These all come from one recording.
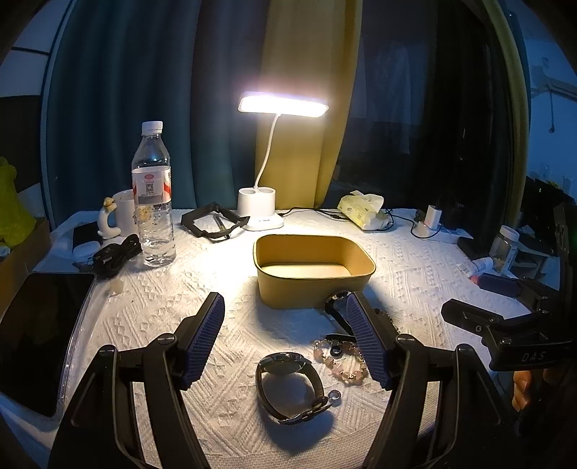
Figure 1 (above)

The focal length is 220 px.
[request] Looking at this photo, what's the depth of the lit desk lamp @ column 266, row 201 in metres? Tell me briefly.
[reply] 0.515 m or so.
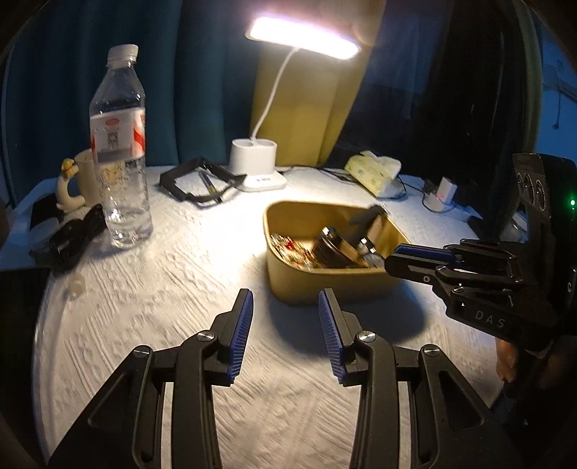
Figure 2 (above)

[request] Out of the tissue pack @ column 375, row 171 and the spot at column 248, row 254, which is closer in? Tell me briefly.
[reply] The spot at column 248, row 254.
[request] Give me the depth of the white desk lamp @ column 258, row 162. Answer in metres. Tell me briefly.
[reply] Roughly 0.397 m from the viewpoint.
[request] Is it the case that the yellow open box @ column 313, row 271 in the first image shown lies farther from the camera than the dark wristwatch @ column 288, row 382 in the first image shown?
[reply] Yes.
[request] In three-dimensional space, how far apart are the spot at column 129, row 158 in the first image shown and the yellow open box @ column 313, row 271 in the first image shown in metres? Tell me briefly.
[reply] Straight line: 0.520 m.
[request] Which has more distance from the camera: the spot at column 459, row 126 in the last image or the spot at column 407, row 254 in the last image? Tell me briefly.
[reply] the spot at column 459, row 126 in the last image
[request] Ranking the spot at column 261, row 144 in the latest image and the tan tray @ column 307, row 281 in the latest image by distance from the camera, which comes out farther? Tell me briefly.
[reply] I think the spot at column 261, row 144 in the latest image.
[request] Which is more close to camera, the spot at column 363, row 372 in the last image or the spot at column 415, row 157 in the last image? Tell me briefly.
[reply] Looks like the spot at column 363, row 372 in the last image.
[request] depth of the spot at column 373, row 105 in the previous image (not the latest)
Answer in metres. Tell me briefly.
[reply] Depth: 0.672 m.
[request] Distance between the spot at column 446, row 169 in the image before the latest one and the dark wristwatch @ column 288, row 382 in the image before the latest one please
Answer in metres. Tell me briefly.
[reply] I'd say 1.109 m.
